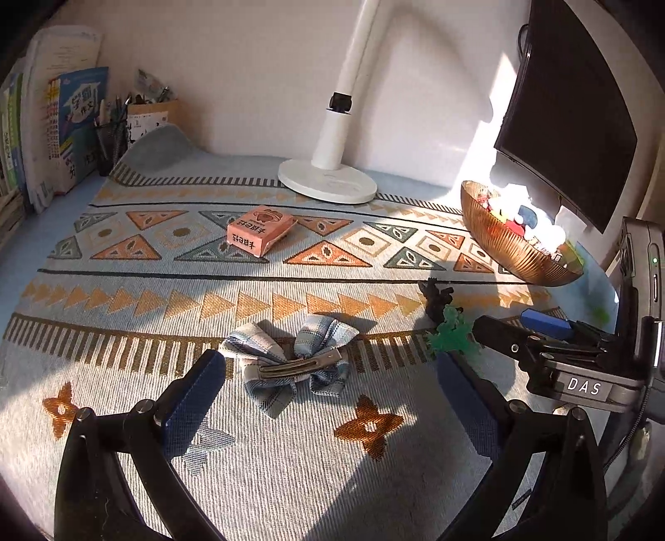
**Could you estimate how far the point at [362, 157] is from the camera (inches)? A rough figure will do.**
18 inches

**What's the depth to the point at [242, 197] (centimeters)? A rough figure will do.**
30 centimeters

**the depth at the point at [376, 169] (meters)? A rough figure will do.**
0.49 meters

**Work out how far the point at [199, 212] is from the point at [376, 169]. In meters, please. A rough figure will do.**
0.37 meters

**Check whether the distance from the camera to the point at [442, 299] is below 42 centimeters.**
yep

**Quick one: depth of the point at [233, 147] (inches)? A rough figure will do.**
16 inches

